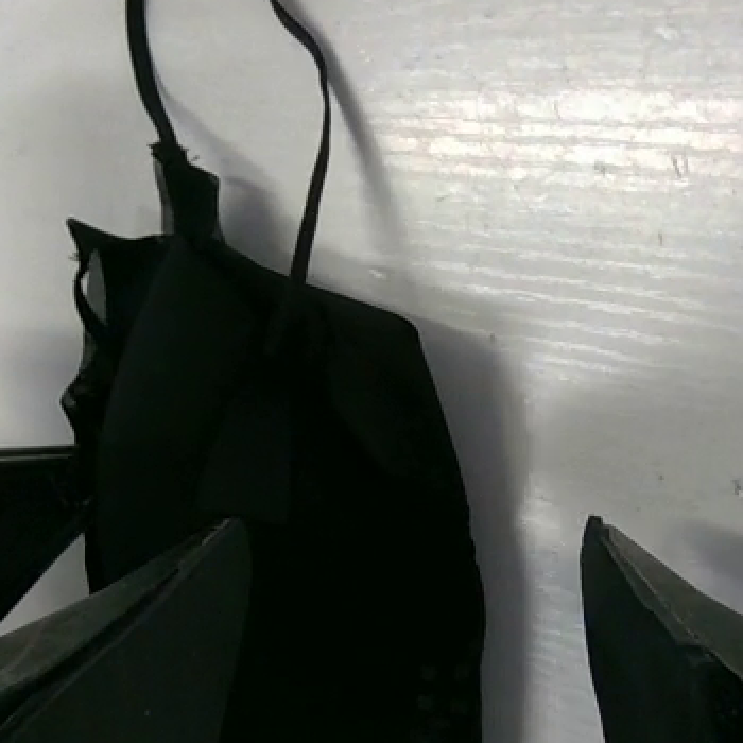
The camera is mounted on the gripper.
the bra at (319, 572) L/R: left
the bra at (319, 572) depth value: 0.188m
